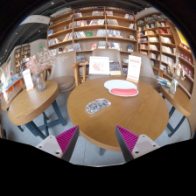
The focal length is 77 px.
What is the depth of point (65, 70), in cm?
111.7
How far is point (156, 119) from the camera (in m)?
0.253
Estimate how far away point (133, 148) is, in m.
0.071
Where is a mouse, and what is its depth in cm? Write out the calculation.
Position in the image: (97, 106)
Edge pixels: (85, 110), (107, 99)
Span in the image = sqrt((107 - 85)^2 + (110 - 99)^2) = 25 px
Physical span ≈ 11.1 cm
Distance from the camera = focal length * physical span / span in the image = 77 * 11.1 / 25 = 34.2 cm
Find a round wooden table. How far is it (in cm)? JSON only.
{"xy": [122, 118], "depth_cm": 27.9}
